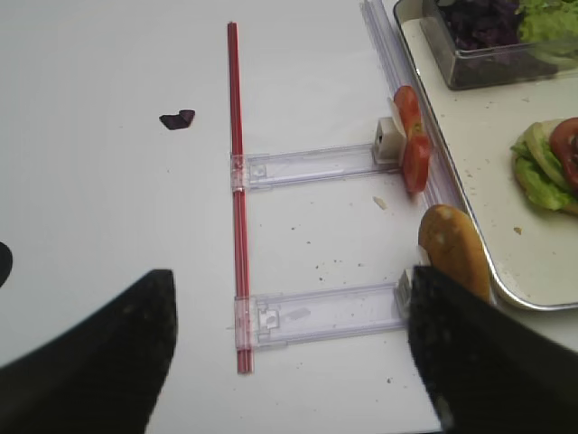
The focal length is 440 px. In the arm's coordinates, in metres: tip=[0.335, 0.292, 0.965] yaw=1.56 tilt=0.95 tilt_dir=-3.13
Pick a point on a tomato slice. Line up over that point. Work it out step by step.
Tomato slice: at (416, 157)
Spot straight below the gripper: (301, 411)
Error right in the image ≈ 0.095 m
Error up in the image ≈ 0.170 m
Image right, in the arm's axes = (cos(yaw), sin(yaw)) = (cos(1.56), sin(1.56)) = (0.011, 1.000)
Image up, in the arm's axes = (-sin(yaw), cos(yaw)) = (-1.000, 0.011)
Move = error right * image right + error up * image up = 0.095 * (0.011, 1.000) + 0.170 * (-1.000, 0.011) = (-0.169, 0.097) m
Target = tip + move = (0.335, 0.292) + (-0.169, 0.097) = (0.166, 0.389) m
Length of the move = sqrt((-0.169)^2 + 0.097^2) = 0.195 m
Lined up to begin with (within 0.02 m)? 0.195 >= 0.02, so no
